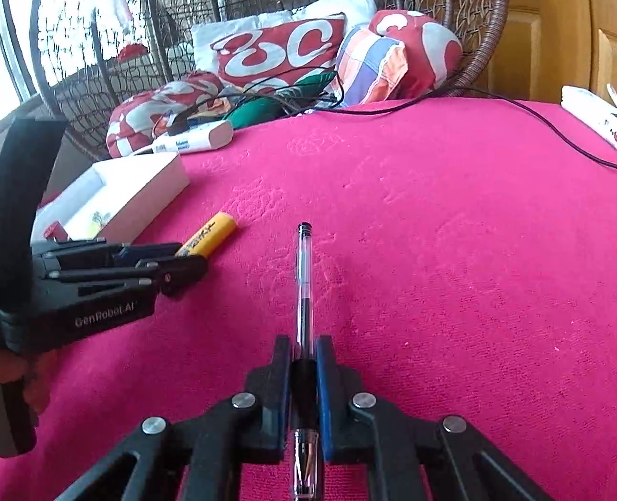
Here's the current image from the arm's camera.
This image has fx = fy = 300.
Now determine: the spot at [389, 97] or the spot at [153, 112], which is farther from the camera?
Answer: spot at [153, 112]
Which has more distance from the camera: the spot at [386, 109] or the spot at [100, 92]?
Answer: spot at [100, 92]
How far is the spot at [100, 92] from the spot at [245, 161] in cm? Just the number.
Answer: 59.3
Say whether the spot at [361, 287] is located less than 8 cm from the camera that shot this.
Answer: No
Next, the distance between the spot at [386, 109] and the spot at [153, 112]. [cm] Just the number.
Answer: 43.5
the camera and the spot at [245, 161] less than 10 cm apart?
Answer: No
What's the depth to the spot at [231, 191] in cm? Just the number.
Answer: 27.6
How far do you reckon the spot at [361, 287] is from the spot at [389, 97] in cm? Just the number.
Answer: 31.6
